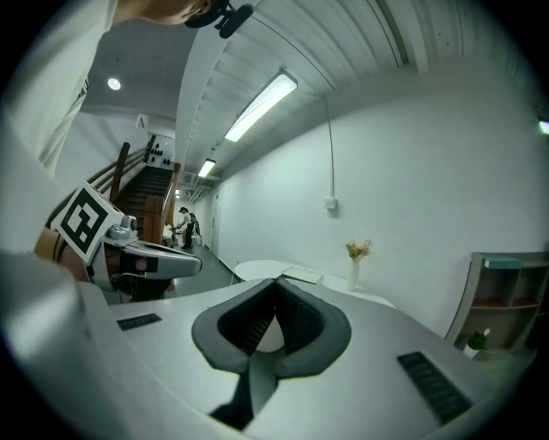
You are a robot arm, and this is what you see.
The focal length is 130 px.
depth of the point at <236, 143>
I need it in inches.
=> It's roughly 88.6 in from the lens.
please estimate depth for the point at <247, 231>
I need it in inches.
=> Approximately 83.0 in.
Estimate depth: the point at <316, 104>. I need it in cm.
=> I'd estimate 117.2 cm.
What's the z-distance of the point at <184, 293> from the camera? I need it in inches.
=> 64.5 in.
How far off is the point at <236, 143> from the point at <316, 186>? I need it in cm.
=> Roughly 193.3 cm in a straight line.
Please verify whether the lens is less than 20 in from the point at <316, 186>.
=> No
